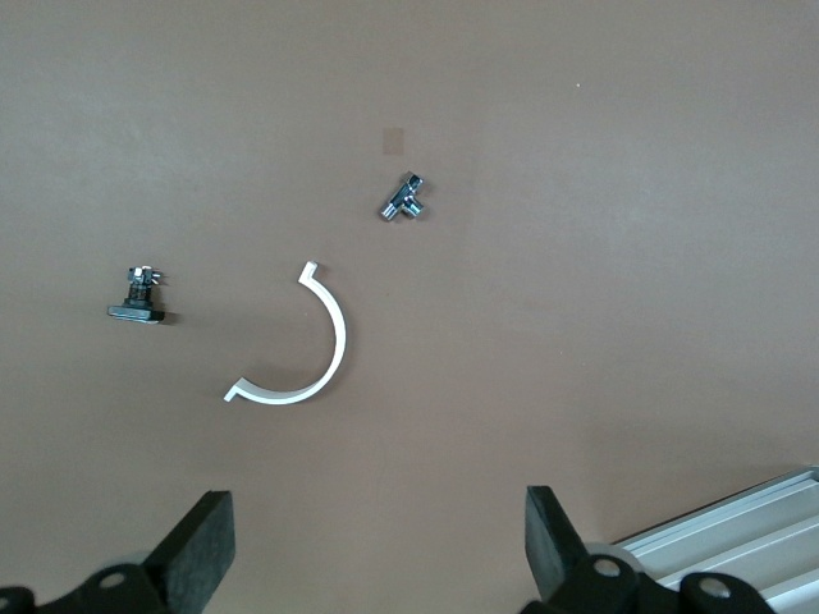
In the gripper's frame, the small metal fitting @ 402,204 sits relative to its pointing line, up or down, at 15 centimetres up.
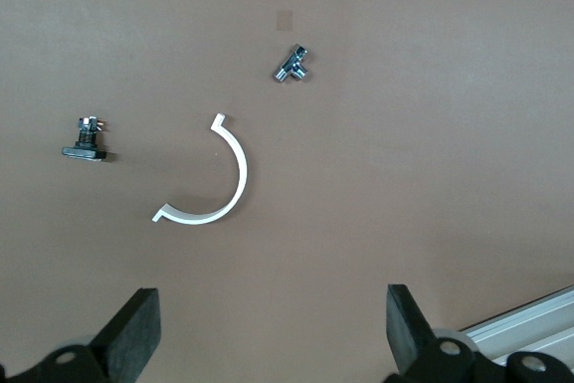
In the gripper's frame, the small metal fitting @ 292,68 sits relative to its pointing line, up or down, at 15 centimetres up.
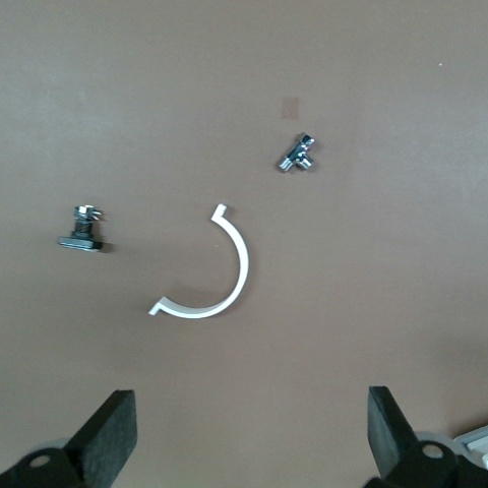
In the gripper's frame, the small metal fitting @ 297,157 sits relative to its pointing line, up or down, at 16 centimetres up.
